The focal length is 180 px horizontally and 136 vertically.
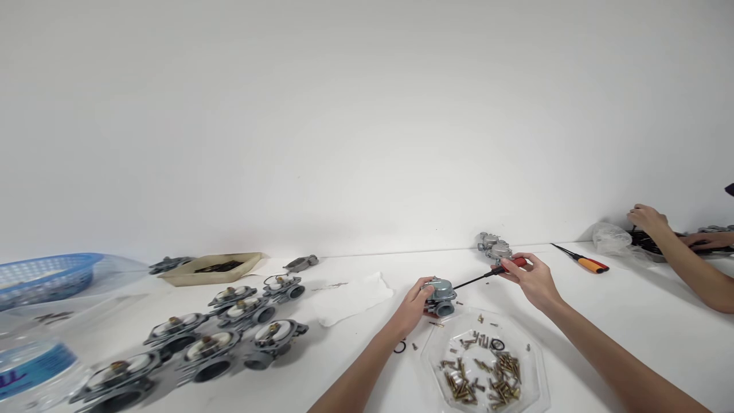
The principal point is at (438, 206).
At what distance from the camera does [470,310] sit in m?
0.403

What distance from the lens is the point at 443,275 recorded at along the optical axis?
1.757 feet

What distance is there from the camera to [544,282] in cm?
33.9

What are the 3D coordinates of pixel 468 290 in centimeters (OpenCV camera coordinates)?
(7.8, 28.6, 47.0)

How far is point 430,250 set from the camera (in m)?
0.711

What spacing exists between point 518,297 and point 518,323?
0.083 meters

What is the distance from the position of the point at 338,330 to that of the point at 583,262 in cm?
72.4

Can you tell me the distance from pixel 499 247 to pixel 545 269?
197 mm

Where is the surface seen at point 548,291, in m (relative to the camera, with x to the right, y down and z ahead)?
(0.198, 0.199, 0.325)

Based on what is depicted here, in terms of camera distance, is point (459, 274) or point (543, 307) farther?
point (459, 274)

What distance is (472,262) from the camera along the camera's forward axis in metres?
0.599

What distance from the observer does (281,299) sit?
0.423 m

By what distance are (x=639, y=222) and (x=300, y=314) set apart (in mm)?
1024

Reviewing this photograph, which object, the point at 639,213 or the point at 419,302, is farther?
the point at 639,213

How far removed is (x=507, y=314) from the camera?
1.301ft

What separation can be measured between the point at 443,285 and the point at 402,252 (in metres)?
0.331

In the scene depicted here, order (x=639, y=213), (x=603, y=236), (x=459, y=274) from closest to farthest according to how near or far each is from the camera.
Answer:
(x=459, y=274), (x=639, y=213), (x=603, y=236)

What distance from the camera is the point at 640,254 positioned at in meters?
0.610

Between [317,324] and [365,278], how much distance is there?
164 mm

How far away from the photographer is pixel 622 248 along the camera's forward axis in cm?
63.6

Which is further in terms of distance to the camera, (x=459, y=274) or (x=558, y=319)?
(x=459, y=274)

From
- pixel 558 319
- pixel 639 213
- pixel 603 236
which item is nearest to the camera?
pixel 558 319

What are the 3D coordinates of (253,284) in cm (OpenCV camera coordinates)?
(-53.4, 29.7, 52.8)
